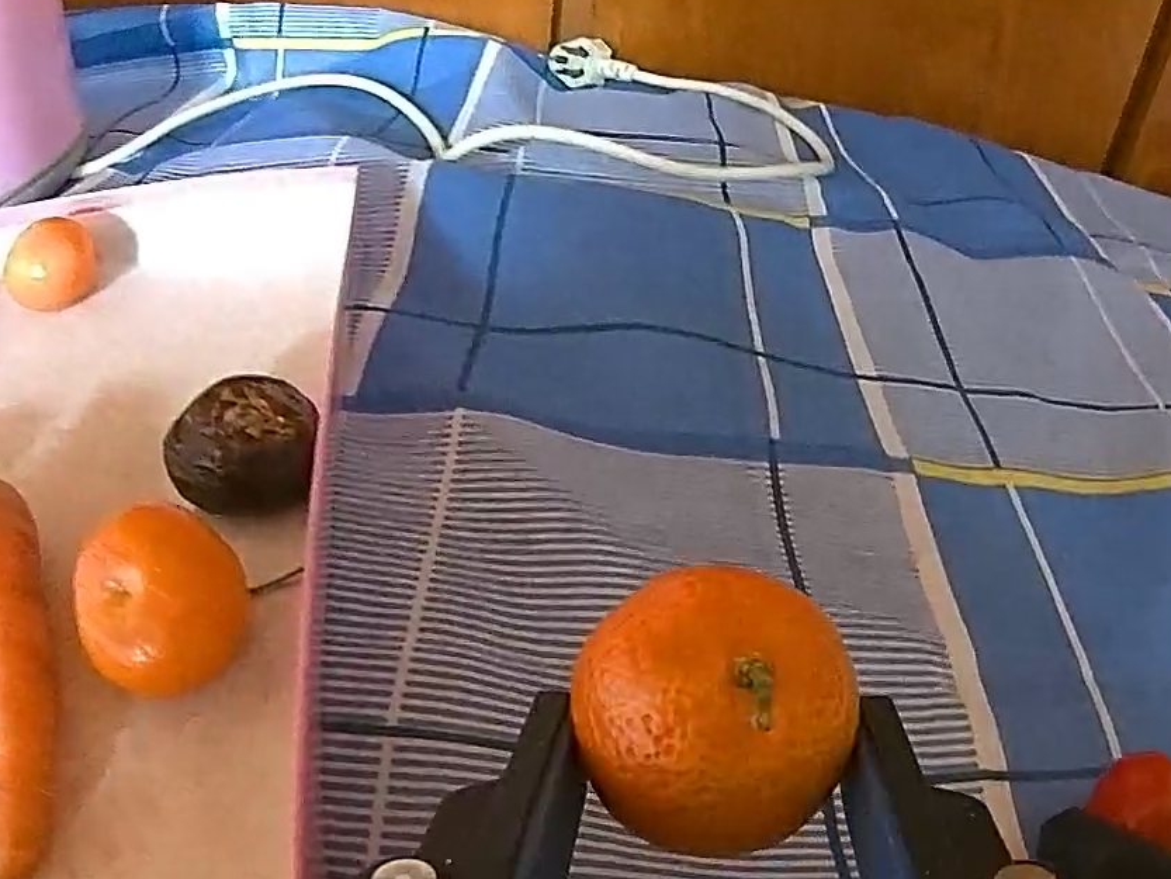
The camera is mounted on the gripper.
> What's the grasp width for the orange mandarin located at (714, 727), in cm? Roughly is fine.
Best guess: 4 cm.
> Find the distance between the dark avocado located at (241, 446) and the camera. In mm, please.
Estimated at 183 mm.
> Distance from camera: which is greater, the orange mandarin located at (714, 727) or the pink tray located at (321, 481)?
I'd go with the pink tray.
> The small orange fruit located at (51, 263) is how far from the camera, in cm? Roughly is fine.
Roughly 23 cm.
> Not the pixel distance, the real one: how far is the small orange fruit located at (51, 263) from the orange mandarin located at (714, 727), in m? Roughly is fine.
They're about 0.28 m apart.
